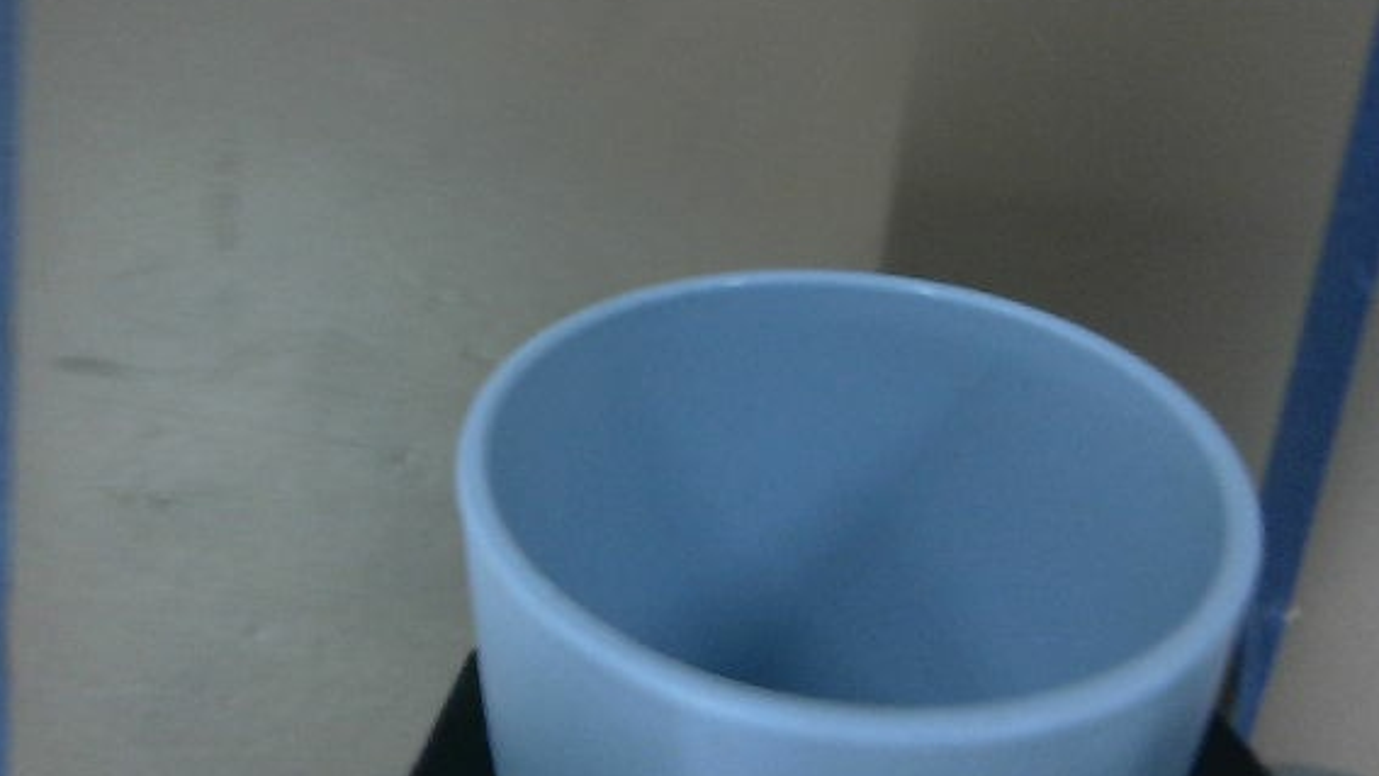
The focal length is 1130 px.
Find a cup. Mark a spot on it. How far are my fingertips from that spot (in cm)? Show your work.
Where the fingertips would meet: at (809, 685), depth ~ 16.0 cm
Cup: at (857, 565), depth ~ 15.3 cm
Forward = object depth - fingertip depth = 15.3 - 16.0 = -0.7 cm
Right of the fingertips ~ 0.6 cm
Down from the fingertips ~ -1.9 cm
Total distance = sqrt(forward**2 + right**2 + down**2) = sqrt((-0.7)**2 + 0.6**2 + (-1.9)**2) = 2.1 cm
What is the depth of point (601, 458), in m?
0.141
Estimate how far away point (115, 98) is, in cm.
20.8
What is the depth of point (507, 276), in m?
0.208
